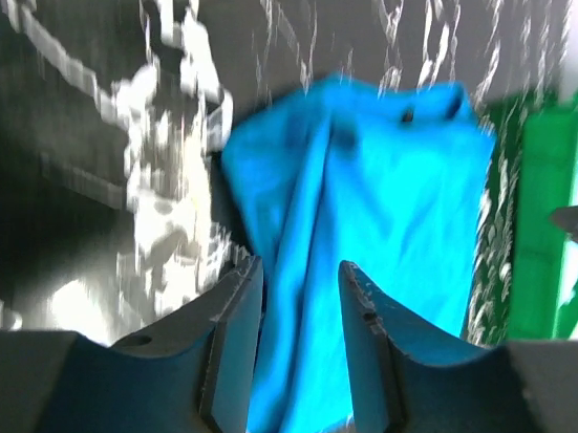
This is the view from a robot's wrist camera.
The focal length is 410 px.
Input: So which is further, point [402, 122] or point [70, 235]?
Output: point [402, 122]
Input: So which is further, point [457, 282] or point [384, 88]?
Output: point [457, 282]
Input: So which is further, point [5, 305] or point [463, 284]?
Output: point [463, 284]
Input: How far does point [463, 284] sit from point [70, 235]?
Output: 29.2 cm
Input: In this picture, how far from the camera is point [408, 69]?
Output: 28.1 cm
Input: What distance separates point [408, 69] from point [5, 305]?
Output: 26.3 cm
